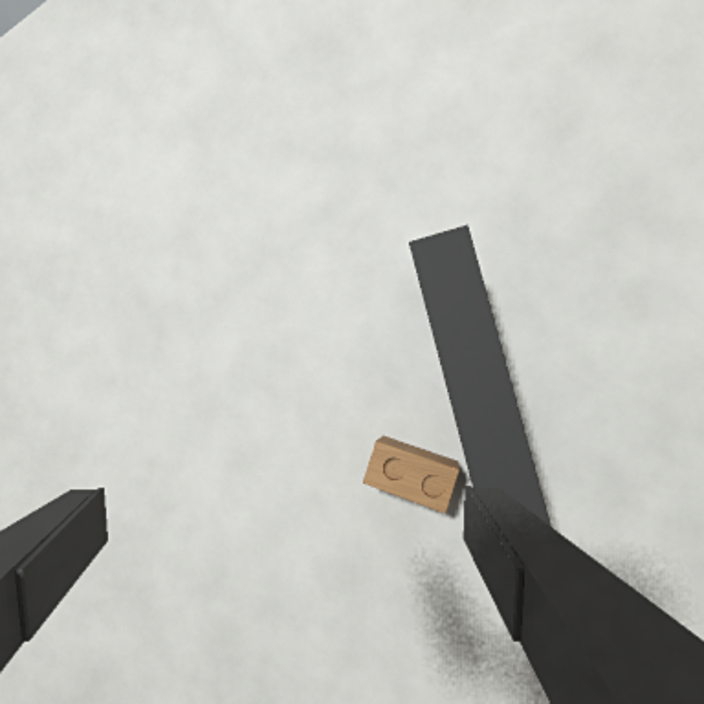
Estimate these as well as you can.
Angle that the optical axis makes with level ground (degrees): 80
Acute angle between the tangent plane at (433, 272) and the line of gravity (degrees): 90
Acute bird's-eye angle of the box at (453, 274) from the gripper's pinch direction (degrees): 77
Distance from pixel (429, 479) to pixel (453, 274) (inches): 7
